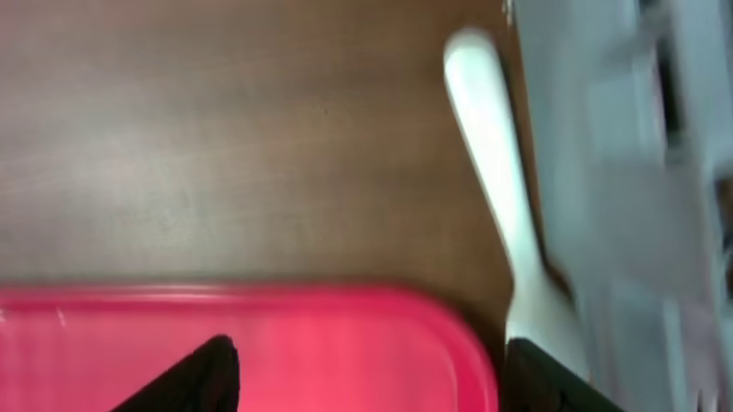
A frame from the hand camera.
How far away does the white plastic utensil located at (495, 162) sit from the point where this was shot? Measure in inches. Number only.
7.6
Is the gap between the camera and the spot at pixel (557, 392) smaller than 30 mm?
No
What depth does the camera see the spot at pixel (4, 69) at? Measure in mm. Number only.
223
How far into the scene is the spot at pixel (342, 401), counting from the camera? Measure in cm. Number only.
20.7
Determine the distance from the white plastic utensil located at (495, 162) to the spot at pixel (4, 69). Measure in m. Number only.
0.240
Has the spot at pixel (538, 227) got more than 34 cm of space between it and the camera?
No
